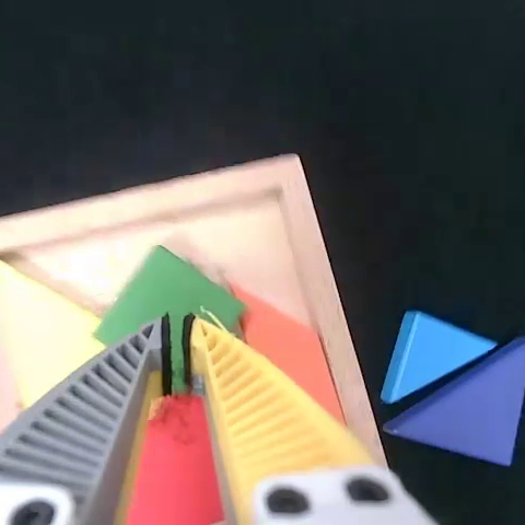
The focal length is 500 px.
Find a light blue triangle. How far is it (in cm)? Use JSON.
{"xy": [432, 347], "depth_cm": 18.1}
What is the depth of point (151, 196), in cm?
17.7
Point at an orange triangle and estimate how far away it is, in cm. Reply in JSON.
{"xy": [275, 334], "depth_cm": 17.4}
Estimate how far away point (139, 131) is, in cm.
18.4
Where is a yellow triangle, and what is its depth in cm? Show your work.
Pixel: (46, 330)
Edge pixels: (0, 335), (82, 307)
Size in the image = √((82 − 0)² + (335 − 307)²) = 87 px
Real size ≈ 2.7 cm
Distance from the camera = focal length × real size ÷ size in the image = 500 × 2.7 ÷ 87 = 15.5 cm
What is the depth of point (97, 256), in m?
0.173
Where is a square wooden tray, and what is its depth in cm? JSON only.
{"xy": [247, 216], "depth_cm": 18.4}
